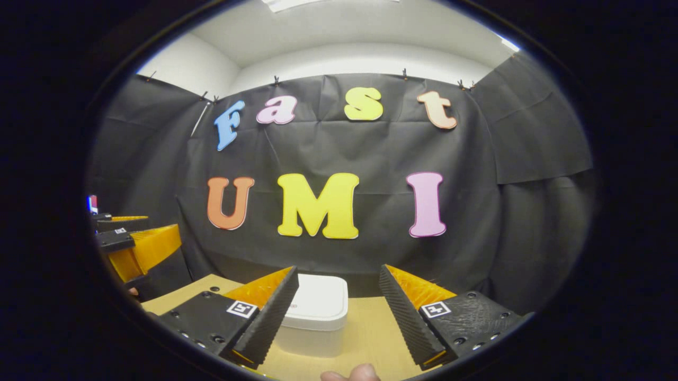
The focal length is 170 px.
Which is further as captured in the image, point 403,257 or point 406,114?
point 406,114

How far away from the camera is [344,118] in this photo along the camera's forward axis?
29.23 inches

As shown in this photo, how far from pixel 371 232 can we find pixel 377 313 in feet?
1.319

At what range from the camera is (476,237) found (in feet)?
1.901

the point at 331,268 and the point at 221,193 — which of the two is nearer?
the point at 331,268

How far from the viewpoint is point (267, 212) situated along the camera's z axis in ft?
2.311

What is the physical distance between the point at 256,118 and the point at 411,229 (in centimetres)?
101.2

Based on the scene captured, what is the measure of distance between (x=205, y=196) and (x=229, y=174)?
0.213m

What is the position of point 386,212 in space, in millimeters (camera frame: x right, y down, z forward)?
(186, 73, 664)

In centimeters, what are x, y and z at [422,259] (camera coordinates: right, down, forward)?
(35.7, 30.8, 63.0)

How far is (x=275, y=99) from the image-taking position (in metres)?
0.796

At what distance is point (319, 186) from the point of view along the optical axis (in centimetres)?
70.2

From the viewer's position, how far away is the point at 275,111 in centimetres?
78.0

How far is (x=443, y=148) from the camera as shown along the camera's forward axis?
635 mm

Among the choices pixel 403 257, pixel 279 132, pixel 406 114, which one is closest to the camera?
pixel 403 257

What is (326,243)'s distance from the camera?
67.2 centimetres

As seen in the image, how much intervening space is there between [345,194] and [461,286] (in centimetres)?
79.5

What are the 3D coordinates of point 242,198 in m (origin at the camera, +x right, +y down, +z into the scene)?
(-0.470, 0.009, 0.721)

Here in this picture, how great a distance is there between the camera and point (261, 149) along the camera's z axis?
0.751 m

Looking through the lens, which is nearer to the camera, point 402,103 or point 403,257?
point 403,257

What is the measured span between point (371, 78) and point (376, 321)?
1358 millimetres

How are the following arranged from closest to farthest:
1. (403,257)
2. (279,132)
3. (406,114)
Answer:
(403,257), (406,114), (279,132)

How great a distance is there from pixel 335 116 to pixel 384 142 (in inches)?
11.02
